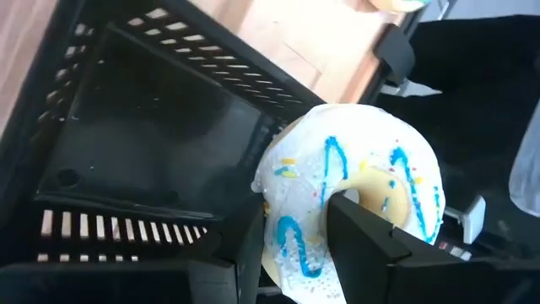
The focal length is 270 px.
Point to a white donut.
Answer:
(350, 198)

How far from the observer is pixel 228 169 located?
185 millimetres

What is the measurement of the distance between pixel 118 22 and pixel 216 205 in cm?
12.3

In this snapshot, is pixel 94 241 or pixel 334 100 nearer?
pixel 94 241

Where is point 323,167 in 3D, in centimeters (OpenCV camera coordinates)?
(1.8, 0.4, 9.3)

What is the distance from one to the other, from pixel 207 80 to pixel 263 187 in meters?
0.080

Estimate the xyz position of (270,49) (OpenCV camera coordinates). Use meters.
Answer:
(-0.001, -0.064, 0.165)

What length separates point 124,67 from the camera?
12.5 cm

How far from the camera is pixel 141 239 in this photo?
0.478 feet

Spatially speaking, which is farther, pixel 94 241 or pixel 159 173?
pixel 159 173

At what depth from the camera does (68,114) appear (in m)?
0.120

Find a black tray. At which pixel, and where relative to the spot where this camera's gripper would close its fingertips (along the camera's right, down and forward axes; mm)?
[144,144], offset (-78, -24, 35)

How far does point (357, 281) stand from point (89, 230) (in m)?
0.123

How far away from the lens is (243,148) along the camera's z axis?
18.5 centimetres

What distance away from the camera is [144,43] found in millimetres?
125

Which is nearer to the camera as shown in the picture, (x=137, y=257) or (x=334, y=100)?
(x=137, y=257)

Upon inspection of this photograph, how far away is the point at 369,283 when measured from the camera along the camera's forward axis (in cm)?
6.8

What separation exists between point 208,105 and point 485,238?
142.3 centimetres

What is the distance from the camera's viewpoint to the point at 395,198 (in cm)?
10.3
